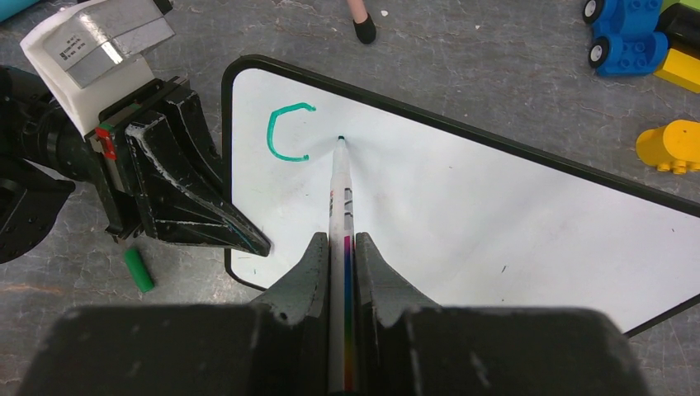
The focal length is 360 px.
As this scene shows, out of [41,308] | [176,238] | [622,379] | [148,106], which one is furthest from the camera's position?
[41,308]

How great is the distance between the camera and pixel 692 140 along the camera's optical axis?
32.8cm

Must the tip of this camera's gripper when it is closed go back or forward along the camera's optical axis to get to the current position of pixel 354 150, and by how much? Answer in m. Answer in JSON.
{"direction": "forward", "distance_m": 0.042}

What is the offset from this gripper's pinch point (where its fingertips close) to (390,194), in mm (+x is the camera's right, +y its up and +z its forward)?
(25, 20, 57)

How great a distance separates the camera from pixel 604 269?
208mm

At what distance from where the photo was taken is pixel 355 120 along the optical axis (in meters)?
0.178

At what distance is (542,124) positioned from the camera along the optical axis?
1.181ft

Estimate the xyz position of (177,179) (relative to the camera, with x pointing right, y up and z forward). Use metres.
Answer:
(-0.102, 0.012, 0.213)

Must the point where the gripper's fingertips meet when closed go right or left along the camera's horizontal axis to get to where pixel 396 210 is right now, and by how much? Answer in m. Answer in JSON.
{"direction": "right", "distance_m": 0.030}

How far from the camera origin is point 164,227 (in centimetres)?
24.3

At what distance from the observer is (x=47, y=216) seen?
25.2 centimetres

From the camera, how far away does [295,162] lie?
207 mm

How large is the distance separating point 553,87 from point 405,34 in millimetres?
161

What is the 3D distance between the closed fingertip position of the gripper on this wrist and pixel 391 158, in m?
0.061

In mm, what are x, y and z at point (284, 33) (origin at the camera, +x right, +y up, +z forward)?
(-66, 171, 365)

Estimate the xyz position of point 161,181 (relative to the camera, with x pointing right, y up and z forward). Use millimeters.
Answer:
(-114, 11, 215)

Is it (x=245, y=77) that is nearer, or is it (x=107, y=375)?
(x=107, y=375)

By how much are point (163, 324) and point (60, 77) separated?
189mm

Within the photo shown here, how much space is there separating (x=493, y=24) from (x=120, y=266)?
0.446 meters

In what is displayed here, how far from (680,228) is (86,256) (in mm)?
452

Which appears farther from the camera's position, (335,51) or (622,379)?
(335,51)

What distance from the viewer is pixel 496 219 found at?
0.663 ft

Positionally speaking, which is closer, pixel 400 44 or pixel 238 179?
pixel 238 179

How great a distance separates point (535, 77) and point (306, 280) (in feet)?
1.213

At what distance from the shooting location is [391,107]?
17.0 centimetres

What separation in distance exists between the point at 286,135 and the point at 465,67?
25.1cm

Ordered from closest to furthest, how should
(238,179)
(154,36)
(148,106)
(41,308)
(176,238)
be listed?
(154,36) → (148,106) → (238,179) → (176,238) → (41,308)
